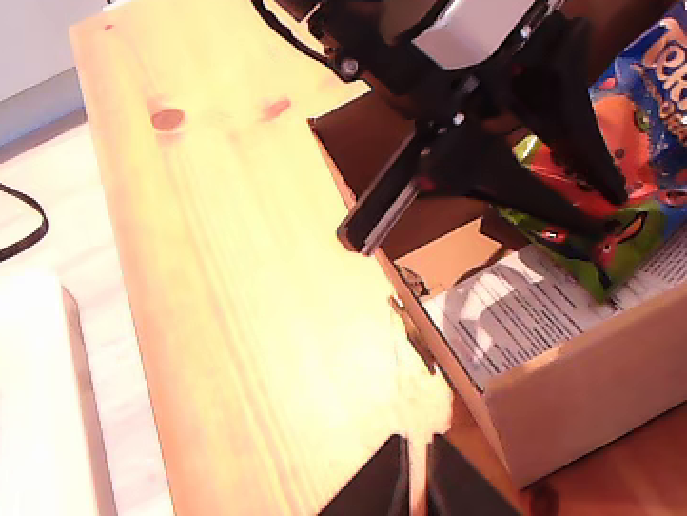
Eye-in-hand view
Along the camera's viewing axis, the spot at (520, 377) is 0.287 m out.
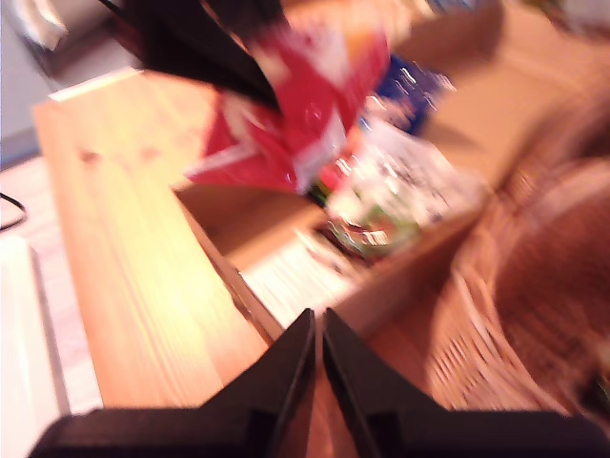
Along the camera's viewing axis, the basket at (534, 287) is 0.333 m out.
